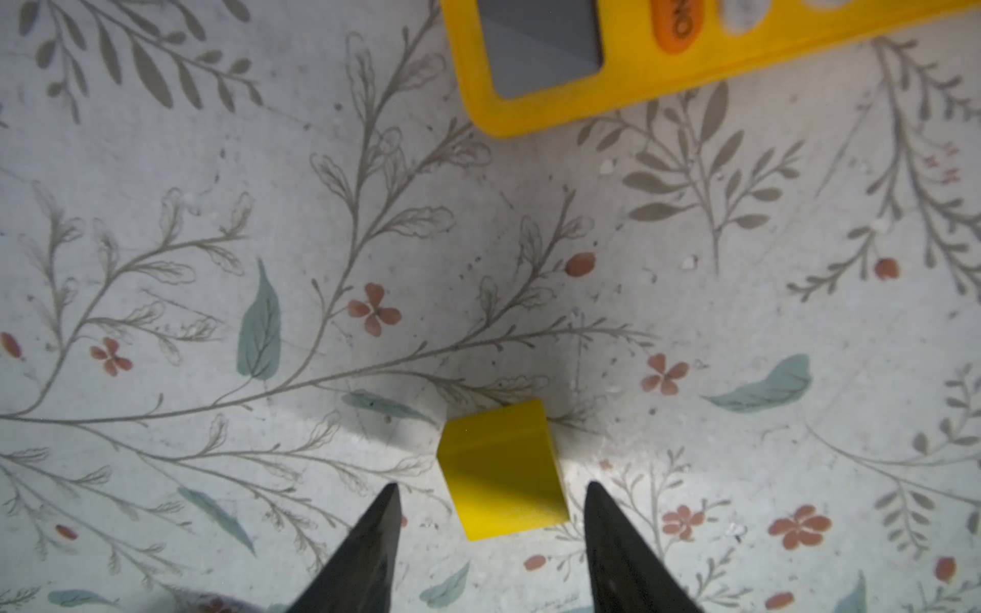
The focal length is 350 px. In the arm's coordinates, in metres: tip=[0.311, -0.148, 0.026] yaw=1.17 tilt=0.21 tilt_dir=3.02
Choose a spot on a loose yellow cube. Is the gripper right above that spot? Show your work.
Loose yellow cube: at (501, 470)
Going straight down, the gripper lands at: (488, 503)
Gap right in the picture ~ 0.003 m
Gap up in the picture ~ 0.010 m
Picture right, in the arm's axes = (cos(yaw), sin(yaw)) = (cos(1.17), sin(1.17)) = (0.390, 0.921)
Picture up, in the arm's axes = (-sin(yaw), cos(yaw)) = (-0.921, 0.390)
Move = gap right * picture right + gap up * picture up = 0.003 * (0.390, 0.921) + 0.010 * (-0.921, 0.390) = (-0.008, 0.007) m
Target = tip + move = (0.311, -0.148) + (-0.008, 0.007) = (0.303, -0.141) m
Length of the move = sqrt((-0.008)**2 + 0.007**2) = 0.011 m
Lined up (within 0.02 m)? 0.011 < 0.02, so yes
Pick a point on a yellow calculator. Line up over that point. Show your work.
Yellow calculator: at (584, 64)
Going straight down, the gripper lands at: (488, 503)
Gap right in the picture ~ 0.017 m
Gap up in the picture ~ 0.097 m
Picture right, in the arm's axes = (cos(yaw), sin(yaw)) = (cos(1.17), sin(1.17)) = (0.390, 0.921)
Picture up, in the arm's axes = (-sin(yaw), cos(yaw)) = (-0.921, 0.390)
Move = gap right * picture right + gap up * picture up = 0.017 * (0.390, 0.921) + 0.097 * (-0.921, 0.390) = (-0.083, 0.053) m
Target = tip + move = (0.311, -0.148) + (-0.083, 0.053) = (0.228, -0.095) m
Length of the move = sqrt((-0.083)**2 + 0.053**2) = 0.098 m
Already lined up (within 0.02 m)? 0.098 >= 0.02, so no
